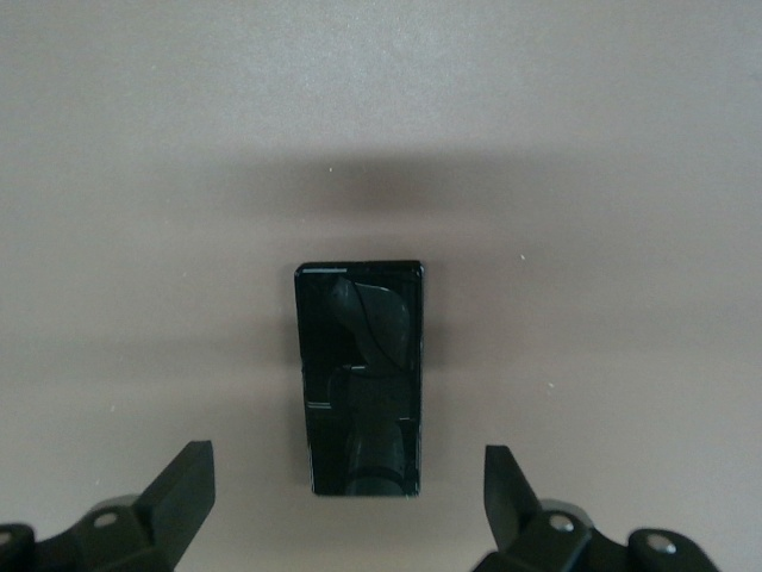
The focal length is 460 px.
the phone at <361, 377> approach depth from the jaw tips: 0.106 meters
